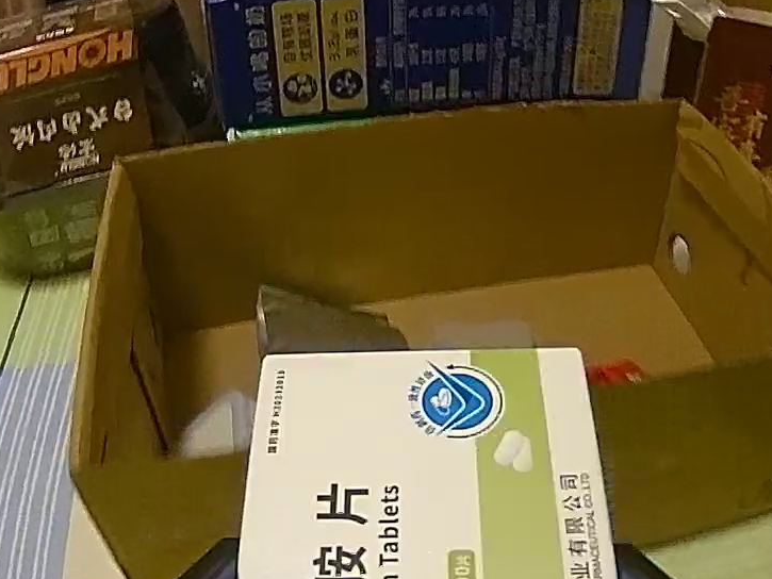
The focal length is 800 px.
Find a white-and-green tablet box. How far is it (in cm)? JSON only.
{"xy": [426, 540], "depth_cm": 13.7}
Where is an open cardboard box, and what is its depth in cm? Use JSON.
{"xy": [756, 423], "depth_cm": 31.4}
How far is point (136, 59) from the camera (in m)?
0.433
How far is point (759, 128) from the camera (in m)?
0.506
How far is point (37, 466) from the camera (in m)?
0.402
